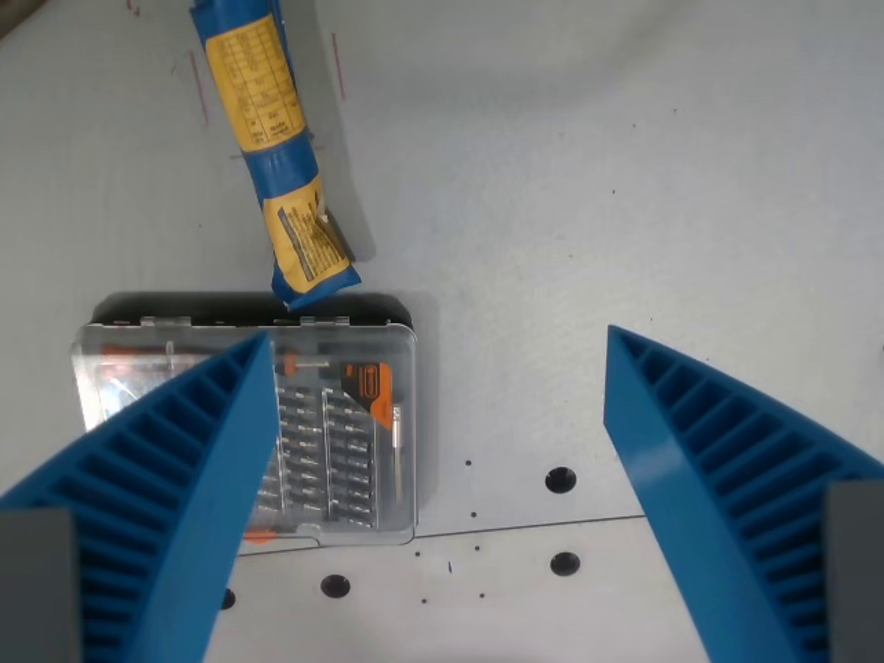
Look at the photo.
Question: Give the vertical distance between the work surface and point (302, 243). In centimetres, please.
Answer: 3.2 centimetres

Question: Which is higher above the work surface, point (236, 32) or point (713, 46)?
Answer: point (236, 32)

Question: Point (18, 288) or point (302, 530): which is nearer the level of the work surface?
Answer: point (18, 288)

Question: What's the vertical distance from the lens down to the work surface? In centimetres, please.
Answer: 40.6 centimetres

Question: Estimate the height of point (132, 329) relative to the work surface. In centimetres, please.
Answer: 1.6 centimetres

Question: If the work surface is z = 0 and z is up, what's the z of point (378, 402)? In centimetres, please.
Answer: 2.5 centimetres

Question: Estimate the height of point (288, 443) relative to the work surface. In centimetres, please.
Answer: 2.1 centimetres

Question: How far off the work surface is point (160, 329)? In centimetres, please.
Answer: 1.7 centimetres

